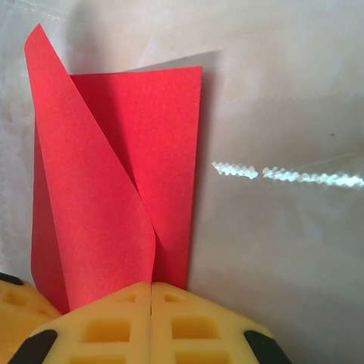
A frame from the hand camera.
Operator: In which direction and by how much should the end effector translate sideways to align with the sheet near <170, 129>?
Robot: 0.5 cm right
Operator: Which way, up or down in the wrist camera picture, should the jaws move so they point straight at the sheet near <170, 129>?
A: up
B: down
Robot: A
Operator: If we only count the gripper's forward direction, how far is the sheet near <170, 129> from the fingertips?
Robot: 1.2 cm
